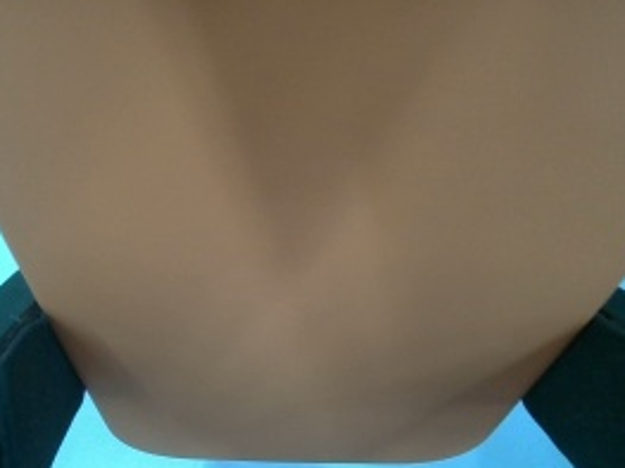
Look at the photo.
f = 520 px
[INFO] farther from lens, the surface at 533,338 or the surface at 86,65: The surface at 533,338
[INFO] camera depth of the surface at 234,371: 3.0 inches
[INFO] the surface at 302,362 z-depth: 3.0 inches
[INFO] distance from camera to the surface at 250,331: 2.7 inches
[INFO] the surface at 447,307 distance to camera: 2.6 inches
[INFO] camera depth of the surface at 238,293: 2.5 inches
